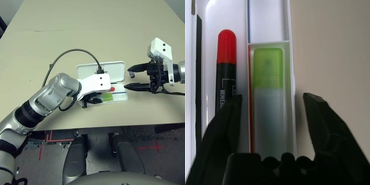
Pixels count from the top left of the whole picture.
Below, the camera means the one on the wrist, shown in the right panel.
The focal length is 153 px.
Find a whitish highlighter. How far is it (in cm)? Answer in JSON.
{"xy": [268, 97], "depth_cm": 12.9}
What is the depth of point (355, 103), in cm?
13.2
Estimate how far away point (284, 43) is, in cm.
13.5
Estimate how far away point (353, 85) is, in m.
0.13
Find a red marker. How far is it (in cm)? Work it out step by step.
Location: (226, 54)
Opposite edges: (216, 71), (236, 72)
Size in pixels = √((236 − 216)² + (72 − 71)²) = 20 px
True size ≈ 1.7 cm
Distance from the camera = focal length × true size ÷ size in pixels = 153 × 1.7 ÷ 20 = 13.0 cm
